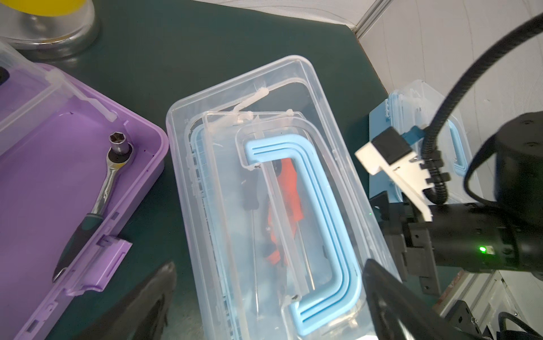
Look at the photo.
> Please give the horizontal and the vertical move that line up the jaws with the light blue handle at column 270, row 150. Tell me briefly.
The move is 0.0 centimetres right and 2.7 centimetres up.
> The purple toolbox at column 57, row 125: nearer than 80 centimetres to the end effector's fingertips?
yes
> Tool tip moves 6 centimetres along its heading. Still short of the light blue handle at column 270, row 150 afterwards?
yes
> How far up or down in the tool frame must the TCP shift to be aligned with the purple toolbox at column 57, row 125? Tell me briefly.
Move the gripper 2.3 centimetres up.
